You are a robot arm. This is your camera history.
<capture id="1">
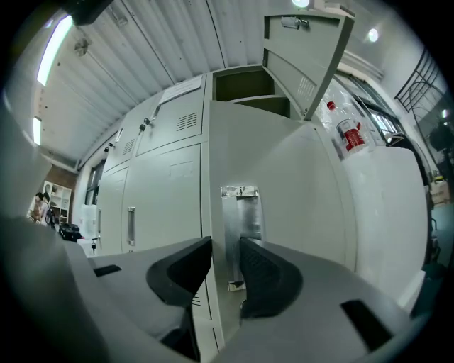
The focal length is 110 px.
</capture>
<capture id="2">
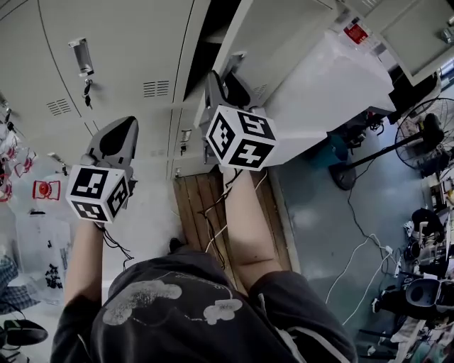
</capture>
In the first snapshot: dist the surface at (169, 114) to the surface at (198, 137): 200 mm
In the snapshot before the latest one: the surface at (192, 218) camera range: 209 mm
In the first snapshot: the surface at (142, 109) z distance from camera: 406 mm
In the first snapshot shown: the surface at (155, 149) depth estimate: 286 mm
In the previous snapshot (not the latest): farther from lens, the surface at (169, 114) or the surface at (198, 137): the surface at (169, 114)
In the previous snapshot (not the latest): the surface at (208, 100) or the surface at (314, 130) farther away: the surface at (208, 100)
